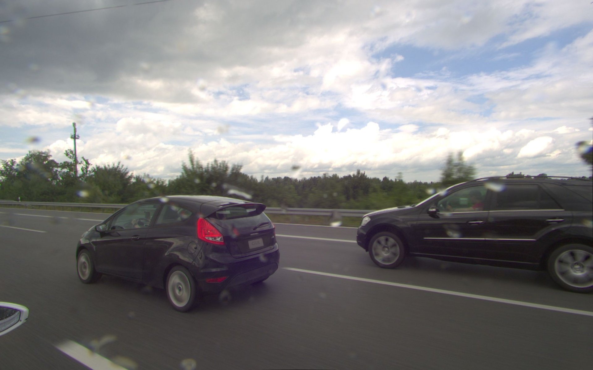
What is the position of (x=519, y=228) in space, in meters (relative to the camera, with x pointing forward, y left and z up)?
(4.85, -3.56, -0.58)

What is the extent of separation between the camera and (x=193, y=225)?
455 centimetres

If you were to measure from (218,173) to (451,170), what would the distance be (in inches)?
754

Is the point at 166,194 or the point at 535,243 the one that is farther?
the point at 166,194

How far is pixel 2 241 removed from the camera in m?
9.36

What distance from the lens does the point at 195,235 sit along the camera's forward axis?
3751 mm

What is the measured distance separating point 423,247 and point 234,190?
23.0 m

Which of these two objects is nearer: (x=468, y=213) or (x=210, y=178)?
(x=468, y=213)

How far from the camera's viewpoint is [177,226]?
4374mm

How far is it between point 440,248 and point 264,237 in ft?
12.3

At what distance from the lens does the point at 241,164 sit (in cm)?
2886

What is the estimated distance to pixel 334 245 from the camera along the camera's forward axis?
8.80m

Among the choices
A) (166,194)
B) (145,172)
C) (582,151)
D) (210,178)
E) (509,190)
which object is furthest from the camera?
(145,172)

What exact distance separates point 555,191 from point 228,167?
26.2 metres

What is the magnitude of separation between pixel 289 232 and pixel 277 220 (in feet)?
0.79

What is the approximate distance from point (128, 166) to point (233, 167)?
2051 cm

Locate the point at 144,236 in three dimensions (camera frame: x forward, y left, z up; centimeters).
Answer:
(424, 213, -61)

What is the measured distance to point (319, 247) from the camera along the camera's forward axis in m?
8.63

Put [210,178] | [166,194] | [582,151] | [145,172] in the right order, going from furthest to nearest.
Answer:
1. [145,172]
2. [166,194]
3. [210,178]
4. [582,151]

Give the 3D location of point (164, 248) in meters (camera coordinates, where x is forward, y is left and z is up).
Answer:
(4.02, 1.76, -0.74)

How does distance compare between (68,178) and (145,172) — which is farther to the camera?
(68,178)

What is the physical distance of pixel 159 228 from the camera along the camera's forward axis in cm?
453

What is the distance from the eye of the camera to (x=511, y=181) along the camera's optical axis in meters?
5.41
